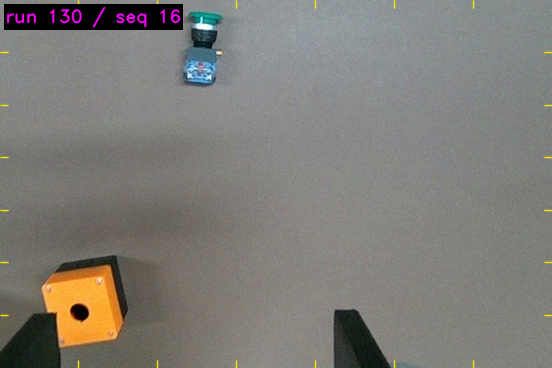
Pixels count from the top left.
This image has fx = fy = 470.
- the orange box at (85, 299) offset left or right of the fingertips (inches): left 5.8
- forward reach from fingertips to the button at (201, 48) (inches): 15.0
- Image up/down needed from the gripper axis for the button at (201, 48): up
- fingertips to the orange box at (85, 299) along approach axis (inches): 13.7
